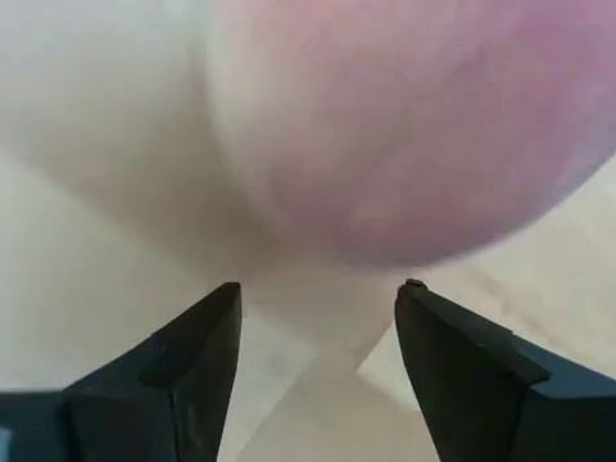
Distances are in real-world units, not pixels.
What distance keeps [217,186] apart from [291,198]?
0.066 feet

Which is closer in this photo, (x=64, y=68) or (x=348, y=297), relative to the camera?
(x=64, y=68)

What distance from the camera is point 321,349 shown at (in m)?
0.120

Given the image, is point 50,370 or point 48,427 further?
point 50,370

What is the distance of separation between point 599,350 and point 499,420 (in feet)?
0.342

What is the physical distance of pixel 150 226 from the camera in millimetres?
105

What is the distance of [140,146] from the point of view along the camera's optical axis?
0.100m

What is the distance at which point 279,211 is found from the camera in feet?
0.369

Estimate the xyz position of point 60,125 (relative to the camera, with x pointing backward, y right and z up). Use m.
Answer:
(-0.095, -0.059, 0.025)

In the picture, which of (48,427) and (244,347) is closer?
(48,427)

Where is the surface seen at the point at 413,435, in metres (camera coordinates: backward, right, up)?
(-0.134, 0.034, -0.066)

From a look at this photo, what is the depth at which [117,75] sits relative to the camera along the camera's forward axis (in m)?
0.096

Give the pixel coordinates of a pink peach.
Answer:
(430,116)

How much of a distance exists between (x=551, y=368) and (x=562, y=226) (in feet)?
0.266

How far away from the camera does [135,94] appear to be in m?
0.098

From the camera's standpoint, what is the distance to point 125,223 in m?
0.103

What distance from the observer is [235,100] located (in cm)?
10.3
